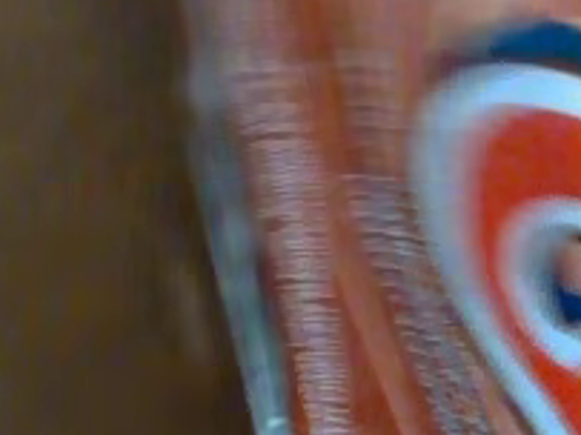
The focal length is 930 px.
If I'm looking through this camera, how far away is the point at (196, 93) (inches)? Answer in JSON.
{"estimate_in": 4.0}
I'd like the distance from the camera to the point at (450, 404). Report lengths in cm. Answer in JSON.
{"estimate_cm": 8.4}
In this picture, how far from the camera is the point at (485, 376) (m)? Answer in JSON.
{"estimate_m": 0.084}
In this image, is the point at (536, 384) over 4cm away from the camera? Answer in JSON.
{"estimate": true}
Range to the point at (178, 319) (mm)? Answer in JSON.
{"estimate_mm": 105}
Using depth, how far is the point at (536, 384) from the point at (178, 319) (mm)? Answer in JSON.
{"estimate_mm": 40}
